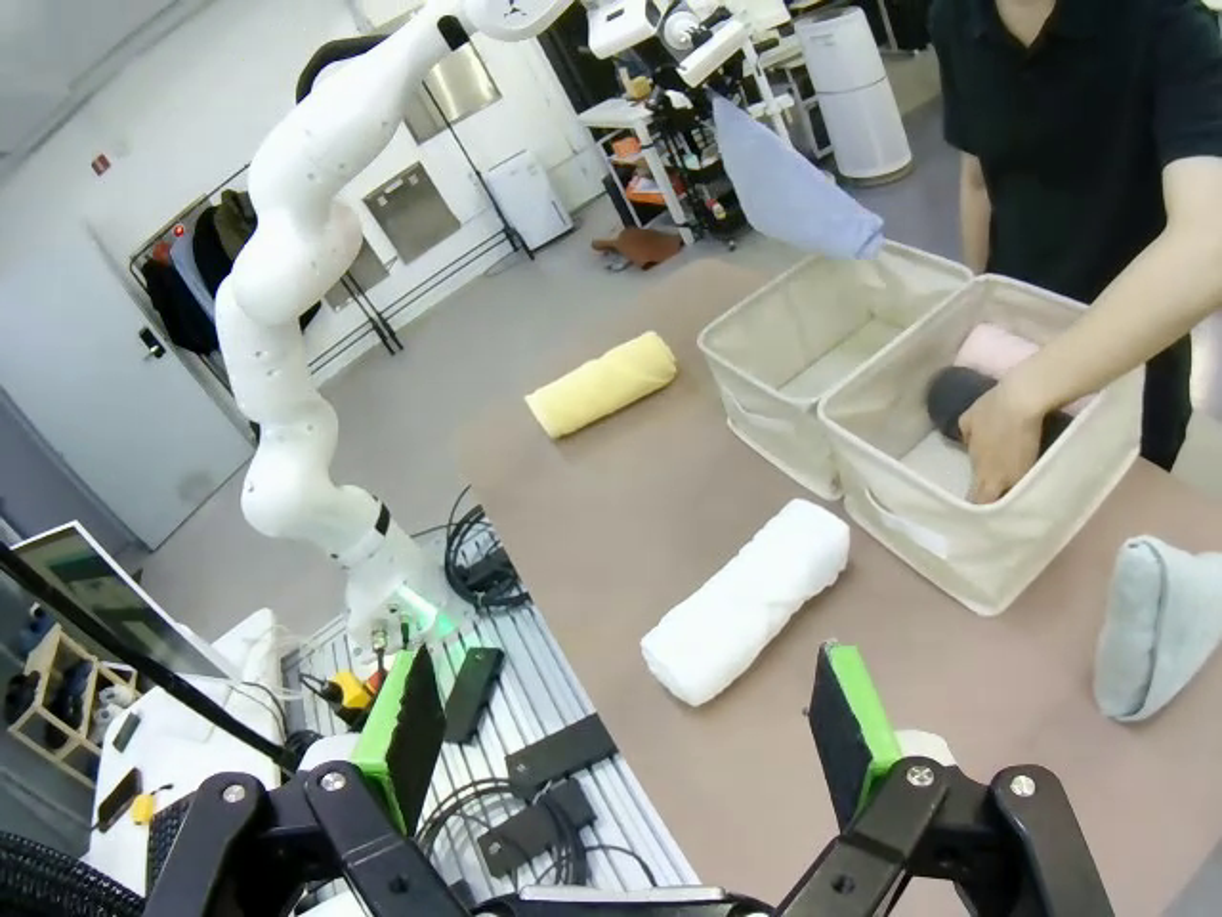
How wide is the yellow roll at (638,367) from the gripper's point of view?
Answer:
7.9 cm.
For a two-finger grasp, how wide is the white roll at (711,639)?
Answer:
8.0 cm.
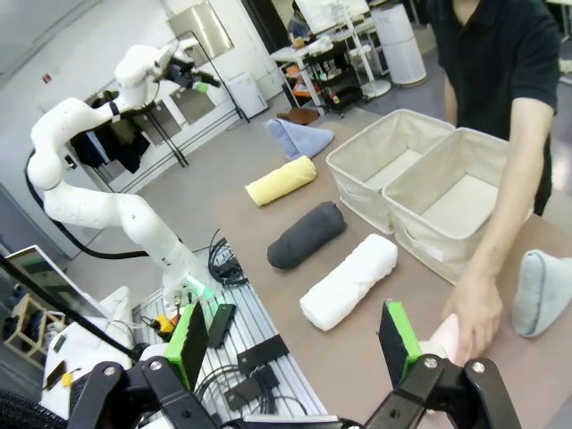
How wide is the dark grey roll at (323,223) from the gripper's point of view?
Answer:
8.1 cm.
